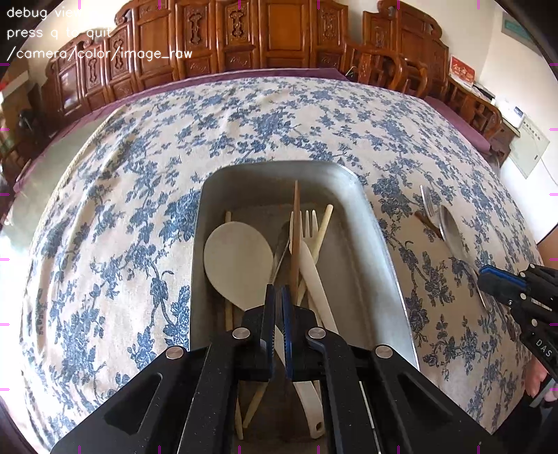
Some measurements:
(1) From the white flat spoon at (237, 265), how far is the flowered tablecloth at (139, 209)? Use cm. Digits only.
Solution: 15.4
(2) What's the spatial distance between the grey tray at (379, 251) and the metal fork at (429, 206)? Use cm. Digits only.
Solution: 15.3
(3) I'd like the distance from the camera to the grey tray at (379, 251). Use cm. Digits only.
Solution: 13.3
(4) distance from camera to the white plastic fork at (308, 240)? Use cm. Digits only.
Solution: 16.5
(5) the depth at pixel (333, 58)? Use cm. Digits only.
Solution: 84.8
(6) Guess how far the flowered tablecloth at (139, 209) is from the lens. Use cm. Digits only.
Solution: 20.8
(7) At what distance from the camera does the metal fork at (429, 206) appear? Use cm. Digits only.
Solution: 21.7
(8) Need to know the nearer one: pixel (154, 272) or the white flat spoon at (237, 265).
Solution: white flat spoon at (237, 265)
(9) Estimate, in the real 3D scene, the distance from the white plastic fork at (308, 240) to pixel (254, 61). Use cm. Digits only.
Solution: 116.0
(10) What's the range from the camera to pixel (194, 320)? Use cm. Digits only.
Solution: 10.6
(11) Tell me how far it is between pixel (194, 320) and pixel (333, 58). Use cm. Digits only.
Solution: 132.3
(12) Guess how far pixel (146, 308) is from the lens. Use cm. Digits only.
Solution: 15.1
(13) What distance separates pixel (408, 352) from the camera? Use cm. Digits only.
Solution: 9.5
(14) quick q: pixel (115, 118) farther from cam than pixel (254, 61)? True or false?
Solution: False
